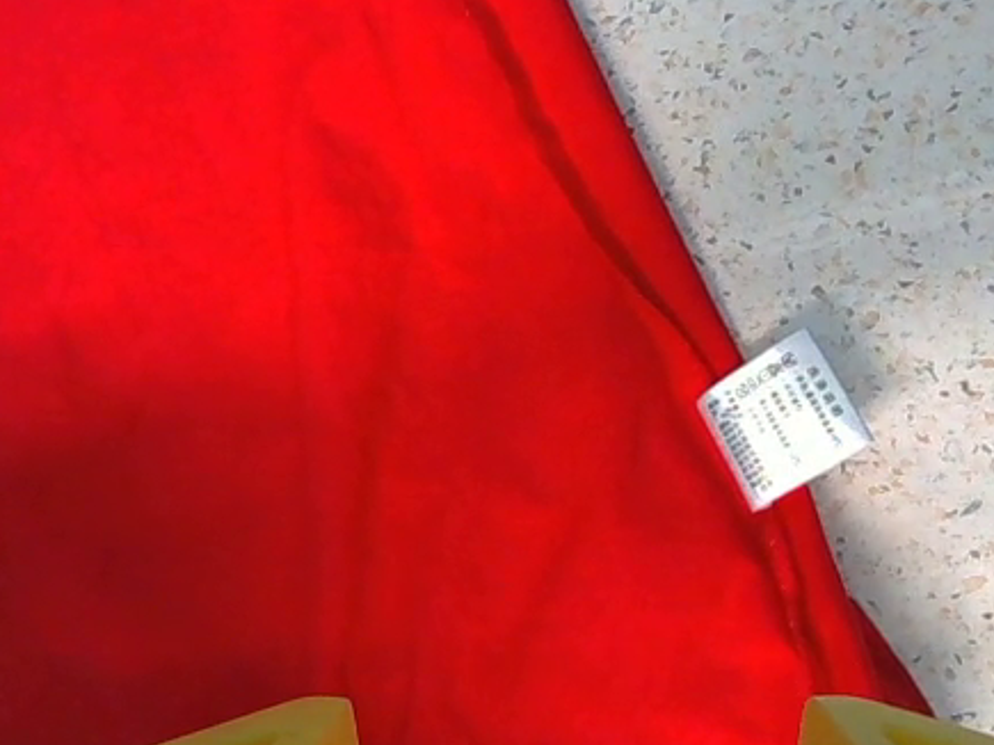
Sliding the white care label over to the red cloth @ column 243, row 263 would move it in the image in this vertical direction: up.
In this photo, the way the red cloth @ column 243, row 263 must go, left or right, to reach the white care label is right.
